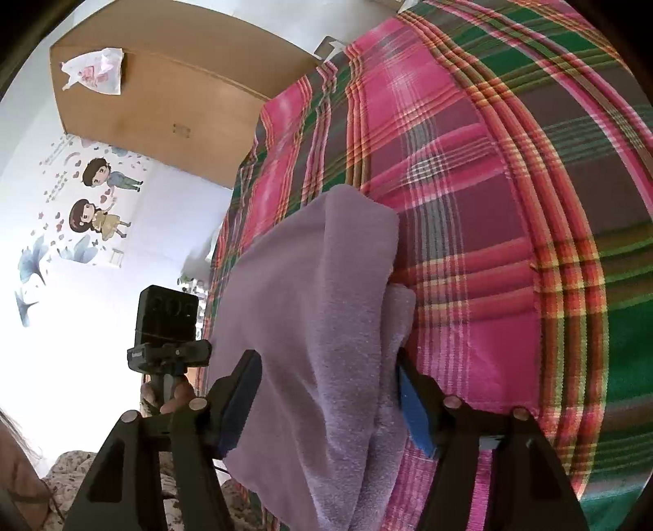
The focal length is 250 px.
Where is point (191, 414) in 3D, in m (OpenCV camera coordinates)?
(-0.044, 0.042, 0.068)

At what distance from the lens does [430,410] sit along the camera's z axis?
0.233 feet

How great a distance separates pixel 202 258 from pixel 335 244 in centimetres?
147.3

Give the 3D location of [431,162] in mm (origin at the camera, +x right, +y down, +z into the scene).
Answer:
(68, -79, 135)

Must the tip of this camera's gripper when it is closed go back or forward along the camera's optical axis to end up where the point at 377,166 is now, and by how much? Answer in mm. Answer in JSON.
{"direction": "forward", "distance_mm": 49}

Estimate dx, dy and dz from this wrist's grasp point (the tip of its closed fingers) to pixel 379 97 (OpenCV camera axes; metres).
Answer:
(0.057, -0.232, 0.072)

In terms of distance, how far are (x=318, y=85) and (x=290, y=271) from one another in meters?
0.449

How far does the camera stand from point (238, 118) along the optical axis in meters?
0.861

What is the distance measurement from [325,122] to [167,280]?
1.337 metres

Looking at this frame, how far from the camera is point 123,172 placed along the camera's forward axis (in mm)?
1055

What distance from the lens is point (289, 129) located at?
41.7cm

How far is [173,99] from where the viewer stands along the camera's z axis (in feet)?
2.344

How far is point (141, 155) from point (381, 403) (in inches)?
70.08

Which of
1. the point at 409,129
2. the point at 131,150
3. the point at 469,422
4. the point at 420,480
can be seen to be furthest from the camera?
the point at 131,150

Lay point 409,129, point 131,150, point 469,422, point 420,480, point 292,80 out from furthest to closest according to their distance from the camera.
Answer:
point 131,150 → point 292,80 → point 409,129 → point 420,480 → point 469,422

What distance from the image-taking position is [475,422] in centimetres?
6.0

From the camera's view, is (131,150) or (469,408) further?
(131,150)

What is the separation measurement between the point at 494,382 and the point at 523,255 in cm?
5.5

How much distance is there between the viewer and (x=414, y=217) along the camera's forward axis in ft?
0.453

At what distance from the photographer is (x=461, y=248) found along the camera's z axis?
0.109 metres

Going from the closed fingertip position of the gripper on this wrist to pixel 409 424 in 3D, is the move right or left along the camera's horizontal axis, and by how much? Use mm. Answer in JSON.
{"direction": "right", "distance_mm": 32}

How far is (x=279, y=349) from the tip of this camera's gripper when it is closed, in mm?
29

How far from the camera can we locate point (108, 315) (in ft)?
3.314

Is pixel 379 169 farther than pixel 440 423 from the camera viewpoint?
Yes

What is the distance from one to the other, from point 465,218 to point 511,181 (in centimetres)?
3.4

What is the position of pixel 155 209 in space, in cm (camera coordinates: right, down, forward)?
(-100.4, -46.2, 120.2)

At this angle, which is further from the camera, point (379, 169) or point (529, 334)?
point (379, 169)
